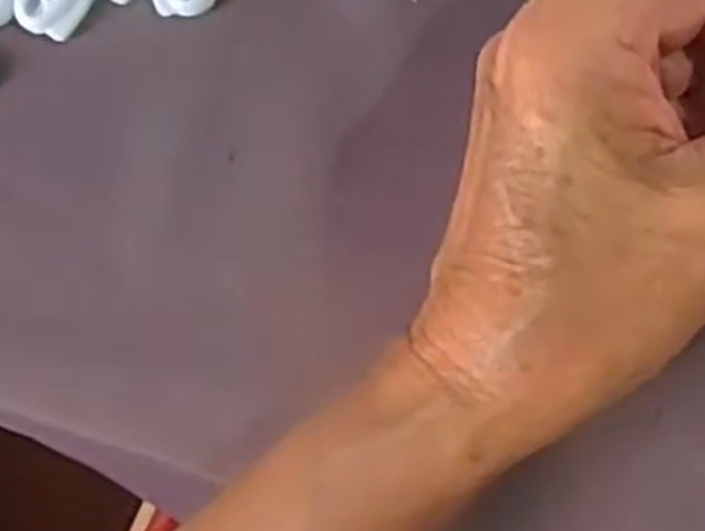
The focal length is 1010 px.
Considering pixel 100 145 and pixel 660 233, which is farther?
pixel 100 145

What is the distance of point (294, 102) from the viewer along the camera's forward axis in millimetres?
274

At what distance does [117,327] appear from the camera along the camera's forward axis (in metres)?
0.292

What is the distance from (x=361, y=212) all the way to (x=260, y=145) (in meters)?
0.034

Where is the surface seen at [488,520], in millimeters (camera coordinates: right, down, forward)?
(34, 64, 255)

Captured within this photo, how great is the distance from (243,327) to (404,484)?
0.270 ft

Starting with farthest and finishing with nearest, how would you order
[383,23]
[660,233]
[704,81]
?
[383,23] > [704,81] > [660,233]

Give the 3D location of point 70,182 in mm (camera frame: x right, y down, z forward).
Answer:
(-79, -24, 292)

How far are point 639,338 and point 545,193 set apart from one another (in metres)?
0.035

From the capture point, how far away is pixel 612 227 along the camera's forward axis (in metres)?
0.197

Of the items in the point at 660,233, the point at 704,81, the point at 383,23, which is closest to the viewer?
the point at 660,233

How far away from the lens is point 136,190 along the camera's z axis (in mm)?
288

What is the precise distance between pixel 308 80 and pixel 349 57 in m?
0.013

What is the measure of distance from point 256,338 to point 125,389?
0.142ft

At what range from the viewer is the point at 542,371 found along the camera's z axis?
0.202 meters

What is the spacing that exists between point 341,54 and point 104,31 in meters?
0.068

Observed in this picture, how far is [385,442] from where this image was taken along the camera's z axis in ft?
0.706

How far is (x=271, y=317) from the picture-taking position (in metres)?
0.275

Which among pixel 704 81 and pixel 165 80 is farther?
pixel 165 80

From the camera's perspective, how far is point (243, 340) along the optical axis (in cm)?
28.0

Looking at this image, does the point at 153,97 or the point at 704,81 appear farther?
the point at 153,97

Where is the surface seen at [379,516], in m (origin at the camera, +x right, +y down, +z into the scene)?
(0.006, 0.053, 0.216)

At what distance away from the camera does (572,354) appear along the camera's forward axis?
20.0 cm
